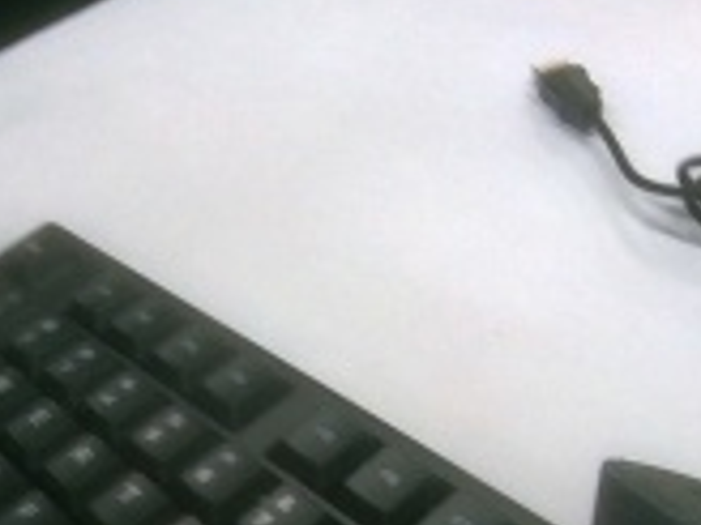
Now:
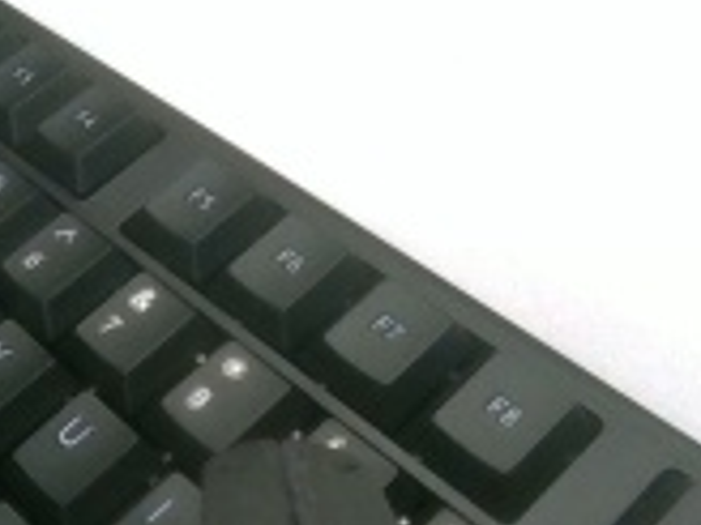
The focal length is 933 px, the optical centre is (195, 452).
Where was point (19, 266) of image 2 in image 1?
[194, 479]
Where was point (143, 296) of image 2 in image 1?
[286, 501]
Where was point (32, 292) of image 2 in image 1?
[206, 498]
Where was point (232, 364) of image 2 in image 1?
out of view
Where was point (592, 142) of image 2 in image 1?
[605, 394]
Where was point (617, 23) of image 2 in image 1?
[620, 308]
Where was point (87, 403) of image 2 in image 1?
out of view
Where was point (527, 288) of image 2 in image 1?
[561, 498]
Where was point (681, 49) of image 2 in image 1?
[669, 327]
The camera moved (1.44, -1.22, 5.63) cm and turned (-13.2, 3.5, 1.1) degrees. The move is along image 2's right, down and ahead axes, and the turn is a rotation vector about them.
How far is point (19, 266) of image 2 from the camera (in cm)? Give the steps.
Match in image 1: (194, 479)
Lens distortion: small
Corrected for the turn = (194, 479) rotated by (13.2, -3.5, -1.1) degrees = (135, 262)
Shift in x = 135 - 19 = 116 px
Pixels from centre = 135 - 195 = -60 px
Depth = (focal length · move right - pixels from centre · move ahead) / shift = (933 · 1.44 - (-60) · 5.63) / 116 = (1343.52 - (-337.8)) / 116 = 1681.32 / 116 = 14.5 cm
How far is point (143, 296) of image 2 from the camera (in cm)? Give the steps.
Match in image 1: (286, 501)
Lens distortion: small
Corrected for the turn = (286, 501) rotated by (13.2, -3.5, -1.1) degrees = (228, 283)
Shift in x = 228 - 143 = 85 px
Pixels from centre = 228 - 195 = 33 px
Depth = (focal length · move right - pixels from centre · move ahead) / shift = (933 · 1.44 - 33 · 5.63) / 85 = (1343.52 - 185.79) / 85 = 1157.73 / 85 = 13.6 cm
